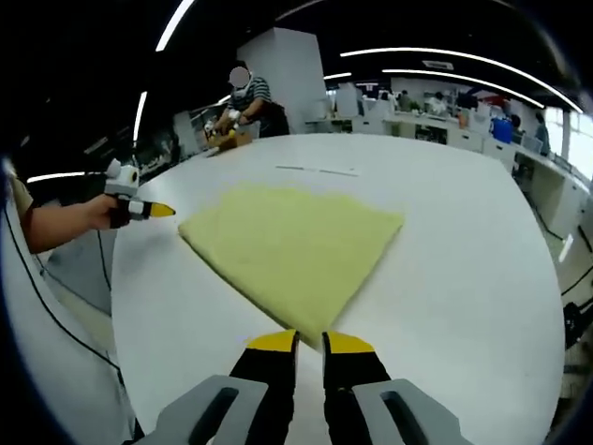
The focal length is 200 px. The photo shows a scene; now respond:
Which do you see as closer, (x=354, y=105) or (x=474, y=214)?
(x=474, y=214)

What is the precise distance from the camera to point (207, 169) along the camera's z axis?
867mm

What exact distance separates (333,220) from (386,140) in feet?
2.240

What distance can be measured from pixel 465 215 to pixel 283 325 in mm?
312

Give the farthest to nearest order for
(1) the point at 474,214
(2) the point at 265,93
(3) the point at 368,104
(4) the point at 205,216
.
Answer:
(3) the point at 368,104 > (2) the point at 265,93 > (4) the point at 205,216 > (1) the point at 474,214

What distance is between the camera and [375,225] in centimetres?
25.2

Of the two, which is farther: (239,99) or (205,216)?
(239,99)

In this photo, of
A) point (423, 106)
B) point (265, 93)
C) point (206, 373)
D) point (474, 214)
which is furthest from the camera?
point (423, 106)

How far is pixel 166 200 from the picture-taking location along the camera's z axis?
60.6 cm

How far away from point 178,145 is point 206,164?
15.133 ft

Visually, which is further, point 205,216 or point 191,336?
point 205,216

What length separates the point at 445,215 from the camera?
0.247 m

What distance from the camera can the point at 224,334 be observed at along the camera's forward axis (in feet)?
0.522

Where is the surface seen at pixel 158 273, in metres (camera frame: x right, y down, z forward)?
(-0.227, 0.078, 0.260)

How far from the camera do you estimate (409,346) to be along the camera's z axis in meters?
0.113

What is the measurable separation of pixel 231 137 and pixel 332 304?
4.621ft

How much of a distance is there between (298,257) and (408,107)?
5317 millimetres

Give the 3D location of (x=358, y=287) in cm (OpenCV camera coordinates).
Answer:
(5.9, 6.1, 17.5)

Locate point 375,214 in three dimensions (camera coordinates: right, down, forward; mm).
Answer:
(116, -13, 277)

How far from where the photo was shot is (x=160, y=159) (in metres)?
4.083

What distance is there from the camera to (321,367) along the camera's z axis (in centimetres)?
12.0

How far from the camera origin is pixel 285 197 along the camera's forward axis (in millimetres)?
378

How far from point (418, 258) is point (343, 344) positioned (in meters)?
0.160
